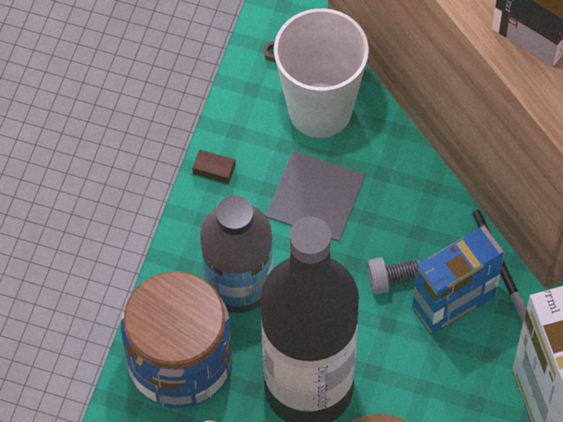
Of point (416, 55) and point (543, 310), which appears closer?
point (543, 310)

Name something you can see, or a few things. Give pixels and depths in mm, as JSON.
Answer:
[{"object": "jar", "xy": [176, 340], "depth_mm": 1778}, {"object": "bottle", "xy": [309, 329], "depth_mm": 1671}]

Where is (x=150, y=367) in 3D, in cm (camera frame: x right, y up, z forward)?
(-10.7, -12.7, 178.6)

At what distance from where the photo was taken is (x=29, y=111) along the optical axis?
3.038 metres

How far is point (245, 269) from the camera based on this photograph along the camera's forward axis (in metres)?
1.815

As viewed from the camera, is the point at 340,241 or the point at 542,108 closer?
the point at 542,108

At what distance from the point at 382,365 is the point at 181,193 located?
0.239 m

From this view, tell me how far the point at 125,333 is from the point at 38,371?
1.102 m

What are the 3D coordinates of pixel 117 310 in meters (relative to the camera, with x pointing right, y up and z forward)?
(-0.217, -0.132, 2.907)

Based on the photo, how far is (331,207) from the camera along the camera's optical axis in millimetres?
1935

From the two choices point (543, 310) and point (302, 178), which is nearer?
point (543, 310)

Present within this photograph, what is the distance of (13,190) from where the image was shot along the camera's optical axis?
9.793 ft

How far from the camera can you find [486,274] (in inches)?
72.27

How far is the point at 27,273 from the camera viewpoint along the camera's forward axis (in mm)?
2931

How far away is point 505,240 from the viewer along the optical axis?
6.306 feet

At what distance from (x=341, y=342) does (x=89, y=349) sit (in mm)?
1221

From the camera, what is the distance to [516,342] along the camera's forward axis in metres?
1.880

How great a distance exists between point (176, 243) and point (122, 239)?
1.036 metres
